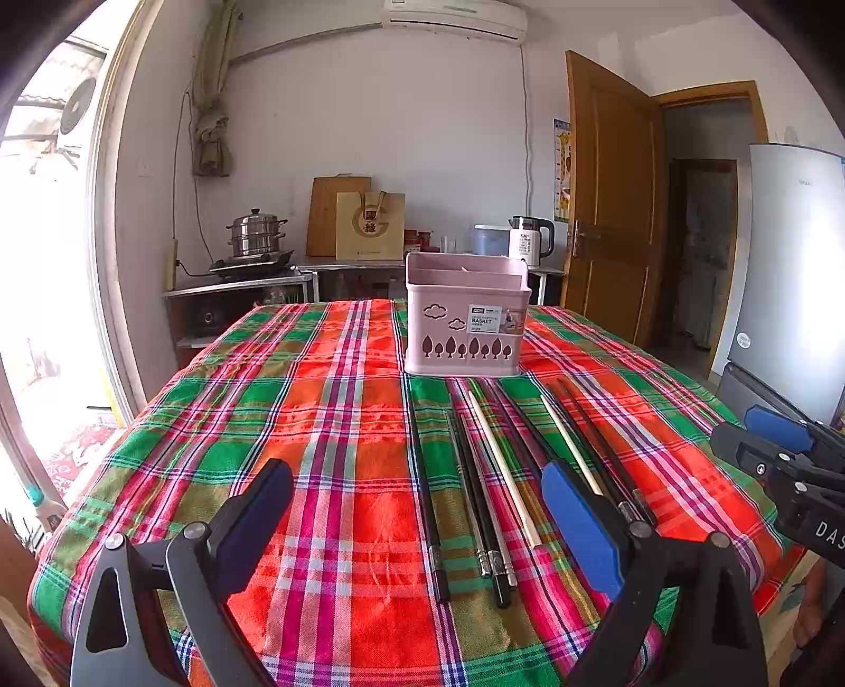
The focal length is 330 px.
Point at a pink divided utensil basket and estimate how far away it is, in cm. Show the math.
Location: (468, 304)
Edge pixels: (407, 313), (525, 316)
Size in the image = √((525 - 407)² + (316 - 313)²) = 118 px
Real size ≈ 13.8 cm
Depth = focal length × real size / size in the image = 330 × 13.8 / 118 = 38.6 cm
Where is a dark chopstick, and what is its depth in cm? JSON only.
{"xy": [429, 523], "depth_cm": 19.3}
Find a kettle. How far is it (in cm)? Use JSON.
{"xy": [523, 247], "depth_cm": 128.9}
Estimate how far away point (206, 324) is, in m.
1.310
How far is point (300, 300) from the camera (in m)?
1.297
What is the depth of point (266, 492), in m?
0.086
